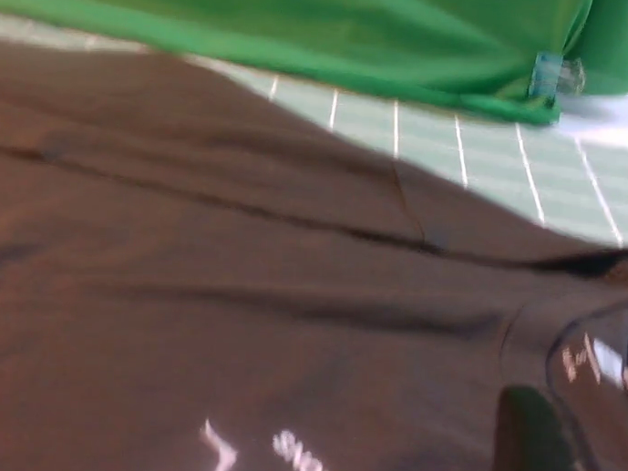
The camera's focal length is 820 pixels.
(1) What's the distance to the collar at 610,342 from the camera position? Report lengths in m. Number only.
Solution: 0.387
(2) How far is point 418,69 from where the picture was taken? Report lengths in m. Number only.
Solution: 0.627
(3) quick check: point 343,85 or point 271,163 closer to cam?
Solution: point 271,163
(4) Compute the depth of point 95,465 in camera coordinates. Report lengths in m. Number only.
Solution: 0.296
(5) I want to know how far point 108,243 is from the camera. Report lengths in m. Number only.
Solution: 0.409
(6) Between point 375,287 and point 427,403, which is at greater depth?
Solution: point 375,287
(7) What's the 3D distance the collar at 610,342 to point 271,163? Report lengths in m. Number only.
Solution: 0.213
